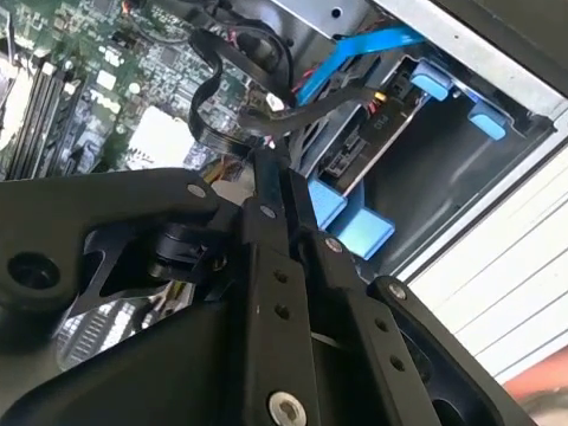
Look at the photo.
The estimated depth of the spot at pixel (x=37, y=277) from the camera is 71 millimeters.
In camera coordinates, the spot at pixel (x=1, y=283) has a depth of 63 millimeters.
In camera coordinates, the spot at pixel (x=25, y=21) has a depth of 340 millimeters.
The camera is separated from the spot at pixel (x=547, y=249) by 419 millimeters.
